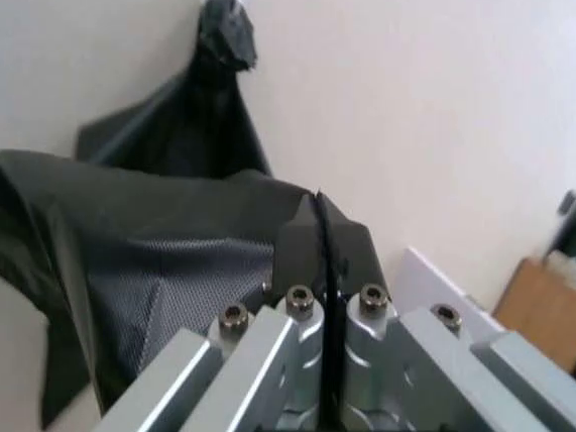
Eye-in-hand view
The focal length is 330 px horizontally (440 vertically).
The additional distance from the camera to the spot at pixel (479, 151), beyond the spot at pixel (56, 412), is 49.0 cm.
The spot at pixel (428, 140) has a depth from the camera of 72.2 cm.
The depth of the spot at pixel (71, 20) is 30.7 cm.
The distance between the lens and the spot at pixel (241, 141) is 41.5 cm.
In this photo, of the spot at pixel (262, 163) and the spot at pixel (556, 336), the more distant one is the spot at pixel (556, 336).
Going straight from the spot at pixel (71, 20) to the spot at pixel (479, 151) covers 91.4 cm.
